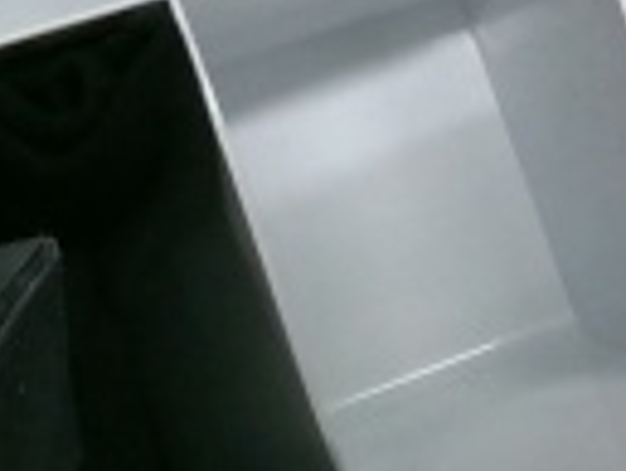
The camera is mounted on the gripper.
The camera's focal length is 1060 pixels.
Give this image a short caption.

Blurry view of dark and pale compartments

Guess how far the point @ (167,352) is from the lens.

Somewhere near 0.138 metres.

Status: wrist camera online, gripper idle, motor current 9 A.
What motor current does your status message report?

9 A

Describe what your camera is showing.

A blurry close-up shows a pale grey, box-like recess with a bright line along one edge, next to a very dark compartment on the left.

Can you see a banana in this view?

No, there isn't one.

